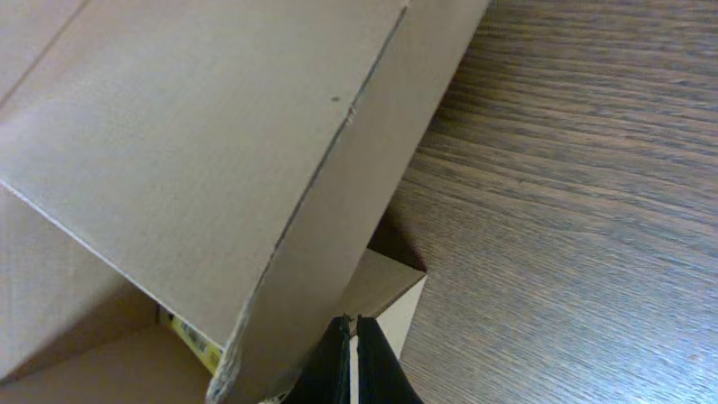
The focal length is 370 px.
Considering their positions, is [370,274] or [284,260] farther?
[370,274]

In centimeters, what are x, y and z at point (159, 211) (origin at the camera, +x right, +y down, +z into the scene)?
(-5.5, 0.3, 10.2)

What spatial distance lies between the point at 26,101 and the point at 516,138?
0.185 metres

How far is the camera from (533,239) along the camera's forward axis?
5.53 inches

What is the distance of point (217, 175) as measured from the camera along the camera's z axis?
10.0 cm

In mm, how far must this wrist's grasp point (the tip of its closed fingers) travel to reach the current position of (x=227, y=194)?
50

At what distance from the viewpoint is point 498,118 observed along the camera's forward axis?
0.142 meters

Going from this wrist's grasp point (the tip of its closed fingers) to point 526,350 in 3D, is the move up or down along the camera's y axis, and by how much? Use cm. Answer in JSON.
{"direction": "down", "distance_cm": 2.6}

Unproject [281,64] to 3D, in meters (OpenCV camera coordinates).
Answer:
(-0.022, -0.040, 0.106)

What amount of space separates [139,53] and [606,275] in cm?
18.2

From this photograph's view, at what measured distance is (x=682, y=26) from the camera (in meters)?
0.112

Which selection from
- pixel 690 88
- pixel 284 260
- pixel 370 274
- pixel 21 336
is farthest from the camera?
pixel 21 336

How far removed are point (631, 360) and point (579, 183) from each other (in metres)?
0.066

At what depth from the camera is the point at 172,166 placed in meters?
0.105

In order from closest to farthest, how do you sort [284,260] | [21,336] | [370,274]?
1. [284,260]
2. [370,274]
3. [21,336]

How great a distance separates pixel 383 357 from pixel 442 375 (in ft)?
0.376

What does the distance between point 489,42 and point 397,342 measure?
0.132 metres

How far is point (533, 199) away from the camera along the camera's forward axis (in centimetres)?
13.9

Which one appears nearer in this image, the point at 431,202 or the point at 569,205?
the point at 569,205

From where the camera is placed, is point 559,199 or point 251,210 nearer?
point 251,210

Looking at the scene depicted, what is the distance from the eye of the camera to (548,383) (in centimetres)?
14.4

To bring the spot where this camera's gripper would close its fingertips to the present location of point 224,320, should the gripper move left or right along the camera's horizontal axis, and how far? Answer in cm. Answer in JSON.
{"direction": "left", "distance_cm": 3.1}

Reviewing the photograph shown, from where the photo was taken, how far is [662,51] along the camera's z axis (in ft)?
0.378

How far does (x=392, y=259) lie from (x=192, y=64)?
11.4 centimetres

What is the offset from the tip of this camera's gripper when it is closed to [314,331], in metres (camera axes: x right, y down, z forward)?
(-0.011, 0.002, 0.009)

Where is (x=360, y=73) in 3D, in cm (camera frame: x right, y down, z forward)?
(0.1, -3.4, 9.8)

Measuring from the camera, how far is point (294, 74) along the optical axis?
0.341 ft
